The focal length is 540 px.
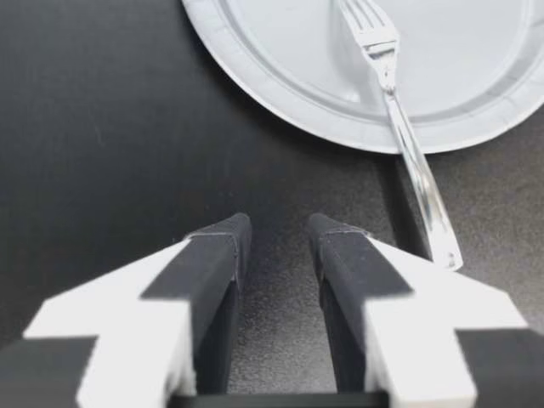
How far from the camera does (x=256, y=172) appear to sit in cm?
29.7

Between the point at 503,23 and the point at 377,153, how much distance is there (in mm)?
128

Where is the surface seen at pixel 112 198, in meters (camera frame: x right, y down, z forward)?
(-0.092, -0.001, 0.283)

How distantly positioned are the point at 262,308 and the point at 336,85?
0.14 metres

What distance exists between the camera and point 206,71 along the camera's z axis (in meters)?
0.31

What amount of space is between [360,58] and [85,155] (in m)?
0.17

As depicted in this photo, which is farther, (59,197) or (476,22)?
(476,22)

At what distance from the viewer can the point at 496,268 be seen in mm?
303

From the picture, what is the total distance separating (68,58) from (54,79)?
0.050ft

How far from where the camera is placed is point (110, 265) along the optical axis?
27.3 centimetres

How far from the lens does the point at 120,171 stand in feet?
0.94

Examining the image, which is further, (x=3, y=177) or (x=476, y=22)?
(x=476, y=22)

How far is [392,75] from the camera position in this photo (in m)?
0.32

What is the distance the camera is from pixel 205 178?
0.958ft

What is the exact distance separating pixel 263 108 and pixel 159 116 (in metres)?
0.06

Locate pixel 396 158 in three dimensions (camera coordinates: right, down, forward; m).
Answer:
(0.062, -0.024, 0.310)

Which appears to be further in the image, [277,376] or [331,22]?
[331,22]

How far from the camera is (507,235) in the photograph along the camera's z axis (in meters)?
0.31

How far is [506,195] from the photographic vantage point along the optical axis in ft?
1.04

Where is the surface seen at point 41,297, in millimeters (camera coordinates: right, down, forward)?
(-121, 48, 265)

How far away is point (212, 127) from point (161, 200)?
5.0cm
